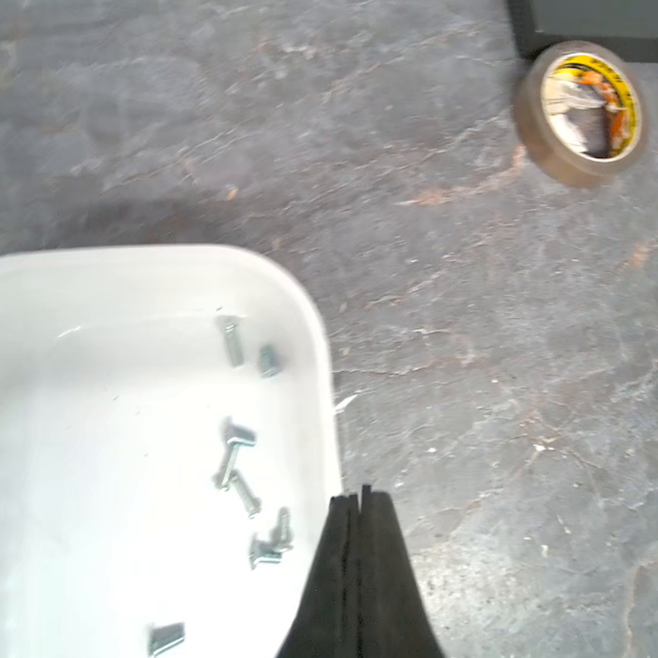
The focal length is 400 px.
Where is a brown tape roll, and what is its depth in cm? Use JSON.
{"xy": [581, 118], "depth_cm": 30.1}
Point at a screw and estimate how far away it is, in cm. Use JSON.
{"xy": [227, 321], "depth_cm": 22.4}
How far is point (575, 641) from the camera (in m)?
0.23
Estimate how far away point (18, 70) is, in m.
0.23
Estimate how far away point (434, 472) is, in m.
0.24
